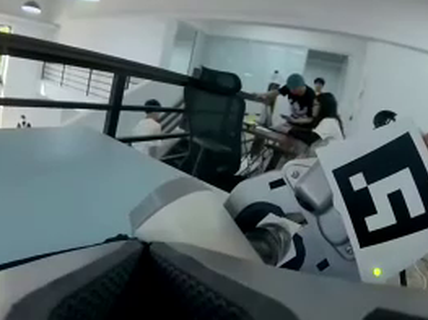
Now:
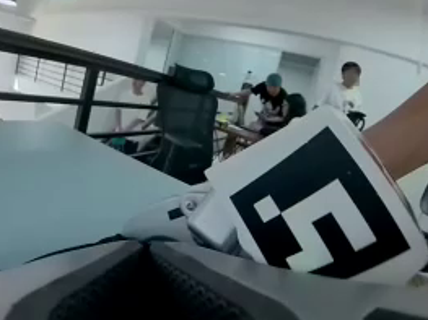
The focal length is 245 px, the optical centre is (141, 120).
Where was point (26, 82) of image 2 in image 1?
[53, 87]
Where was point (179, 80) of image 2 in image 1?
[205, 82]
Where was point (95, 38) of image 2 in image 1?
[119, 42]
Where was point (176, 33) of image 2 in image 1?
[200, 34]
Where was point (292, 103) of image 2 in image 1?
[322, 102]
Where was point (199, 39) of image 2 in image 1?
[223, 40]
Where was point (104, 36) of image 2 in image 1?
[128, 40]
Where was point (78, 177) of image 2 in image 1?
[114, 184]
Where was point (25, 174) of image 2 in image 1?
[61, 181]
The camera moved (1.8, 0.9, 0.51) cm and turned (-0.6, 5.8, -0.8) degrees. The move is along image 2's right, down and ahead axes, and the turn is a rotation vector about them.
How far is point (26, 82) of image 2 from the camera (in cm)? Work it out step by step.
Match in image 1: (53, 87)
Lens distortion: too large to triangulate
Depth ≈ 711.1 cm
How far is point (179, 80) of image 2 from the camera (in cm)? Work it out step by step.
Match in image 1: (205, 82)
Lens distortion: small
Without the rotation = (205, 82) rotated by (0.6, -5.8, 0.8) degrees = (180, 81)
Parallax in x = 180 - 179 = 1 px, too small to triangulate
Depth ≈ 165.7 cm
